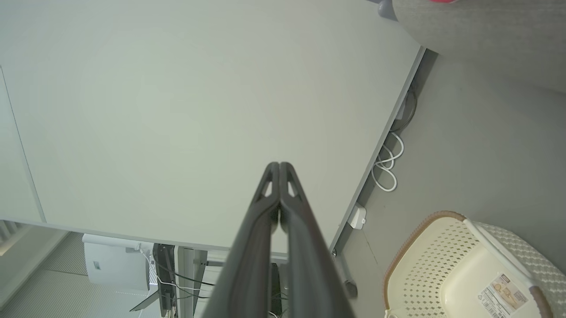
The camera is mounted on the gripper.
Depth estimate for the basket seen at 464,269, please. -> Measured from the camera, the basket seen at 464,269 is 45.0 cm away.
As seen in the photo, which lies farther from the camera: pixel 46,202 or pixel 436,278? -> Seen from the camera, of pixel 46,202 and pixel 436,278 the further one is pixel 46,202.
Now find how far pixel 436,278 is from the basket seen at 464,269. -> Straight-line distance, the basket seen at 464,269 to pixel 436,278: 6.4 cm.
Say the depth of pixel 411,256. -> The z-distance from the camera to pixel 411,256 is 45.9 cm.
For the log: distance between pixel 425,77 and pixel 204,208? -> A straight line from pixel 425,77 to pixel 204,208 would be 88.9 cm long.
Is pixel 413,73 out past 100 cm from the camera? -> No
